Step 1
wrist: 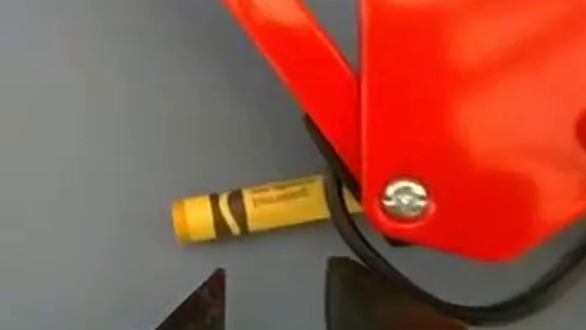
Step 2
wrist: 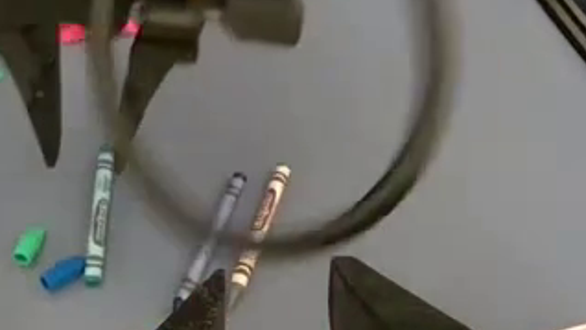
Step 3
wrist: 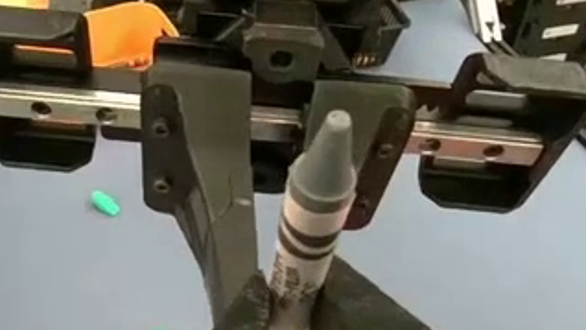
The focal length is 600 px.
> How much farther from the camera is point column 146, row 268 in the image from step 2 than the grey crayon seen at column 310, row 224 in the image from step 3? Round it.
22 cm
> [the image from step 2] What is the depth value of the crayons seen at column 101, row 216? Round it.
roughly 31 cm
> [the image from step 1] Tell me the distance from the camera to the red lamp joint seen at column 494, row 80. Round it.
roughly 9 cm
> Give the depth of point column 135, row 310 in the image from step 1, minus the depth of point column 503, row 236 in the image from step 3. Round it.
-33 cm
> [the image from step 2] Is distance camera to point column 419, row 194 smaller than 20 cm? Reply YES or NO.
NO
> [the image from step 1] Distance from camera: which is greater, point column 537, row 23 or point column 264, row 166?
point column 264, row 166
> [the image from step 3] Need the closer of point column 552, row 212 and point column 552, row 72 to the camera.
point column 552, row 72
